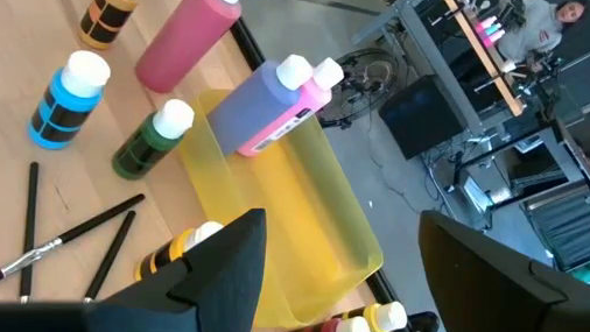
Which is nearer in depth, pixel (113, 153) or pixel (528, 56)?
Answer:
pixel (113, 153)
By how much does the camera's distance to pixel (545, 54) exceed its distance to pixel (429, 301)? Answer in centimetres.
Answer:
103.6
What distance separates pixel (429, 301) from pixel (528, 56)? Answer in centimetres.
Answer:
229.7
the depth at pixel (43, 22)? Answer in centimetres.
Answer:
37.5
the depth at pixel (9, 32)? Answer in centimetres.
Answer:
34.9
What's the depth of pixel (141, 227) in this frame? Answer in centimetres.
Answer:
35.3
